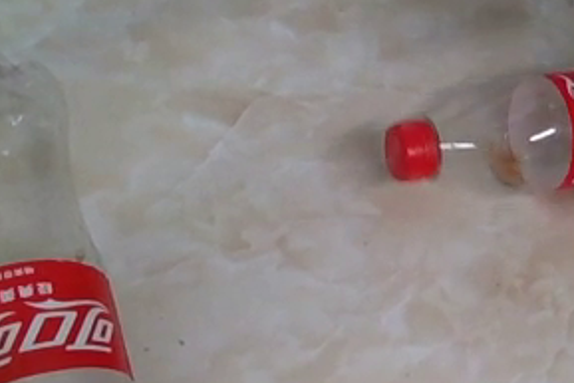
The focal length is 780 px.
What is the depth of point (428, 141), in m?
0.383
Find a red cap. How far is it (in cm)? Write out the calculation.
Position in the image: (412, 143)
Edge pixels: (414, 120), (414, 179)
Apparent span = 179 − 120 = 59 px
Actual span ≈ 2.9 cm
Distance from the camera = focal length × actual span ÷ apparent span = 780 × 2.9 ÷ 59 = 38.3 cm
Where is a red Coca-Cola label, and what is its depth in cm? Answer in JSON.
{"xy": [22, 320], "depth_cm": 26.9}
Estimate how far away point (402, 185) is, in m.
0.415
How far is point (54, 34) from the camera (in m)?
0.420
